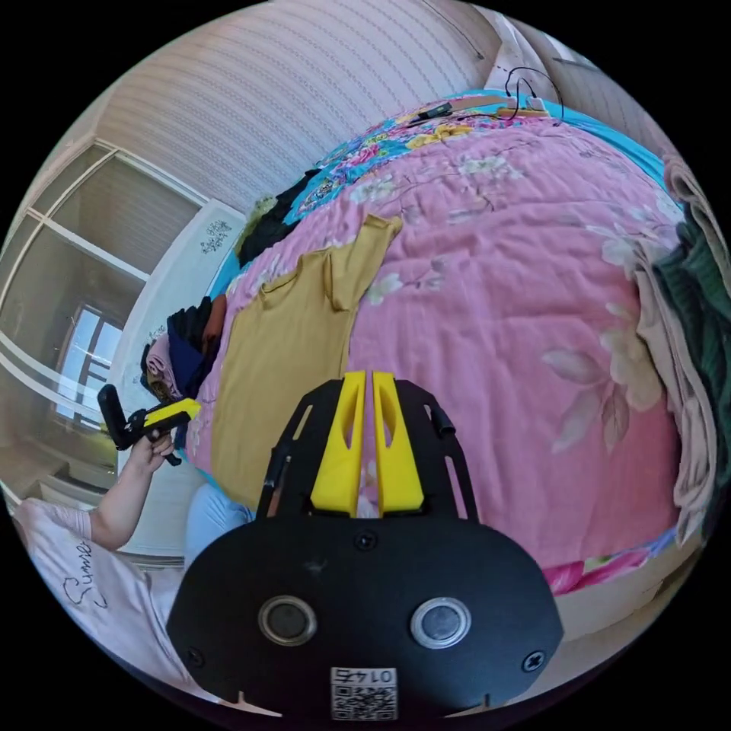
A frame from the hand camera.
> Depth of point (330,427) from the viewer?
8.4 cm.
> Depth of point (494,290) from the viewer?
18.5 cm.
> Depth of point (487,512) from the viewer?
13.5 cm.
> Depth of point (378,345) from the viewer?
24.7 cm.
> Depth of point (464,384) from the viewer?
18.0 cm.
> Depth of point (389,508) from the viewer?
5.8 cm.
